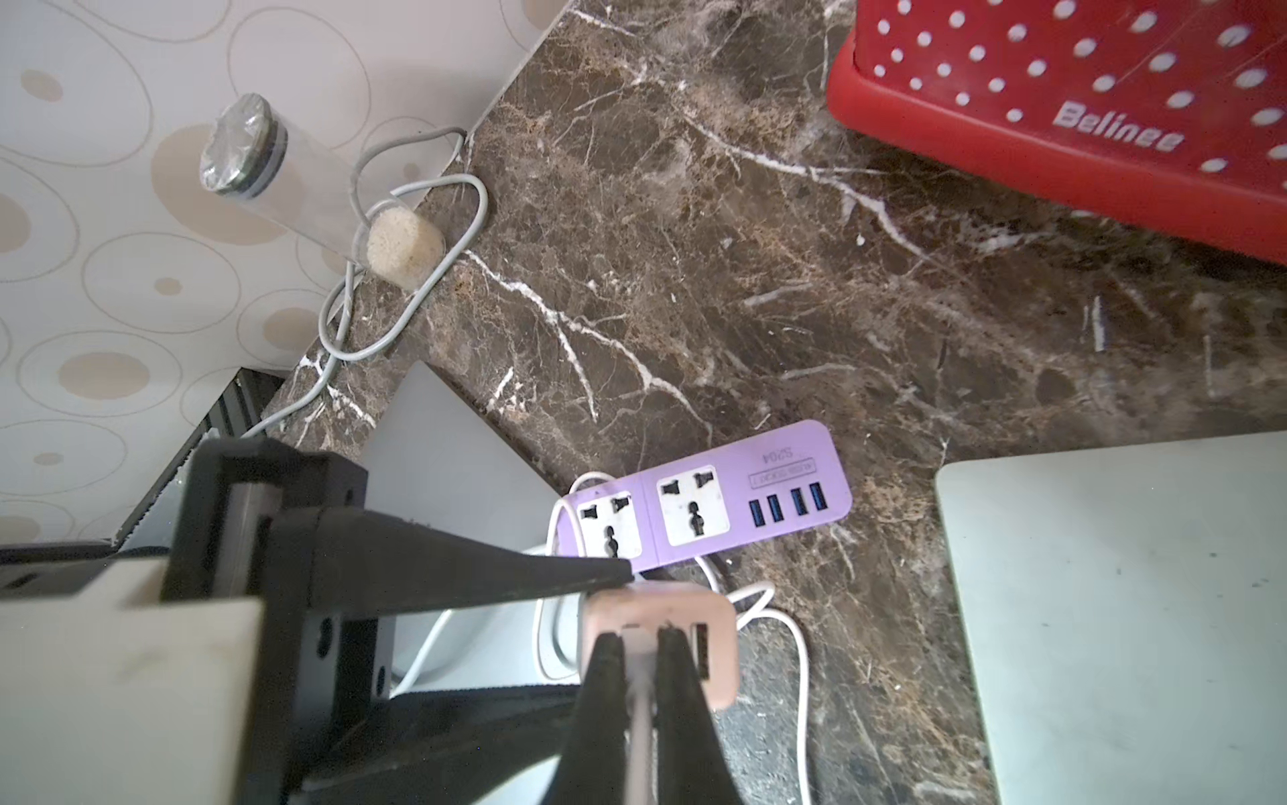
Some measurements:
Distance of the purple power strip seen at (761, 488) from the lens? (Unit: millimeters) 234
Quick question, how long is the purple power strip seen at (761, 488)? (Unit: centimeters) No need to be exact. 14
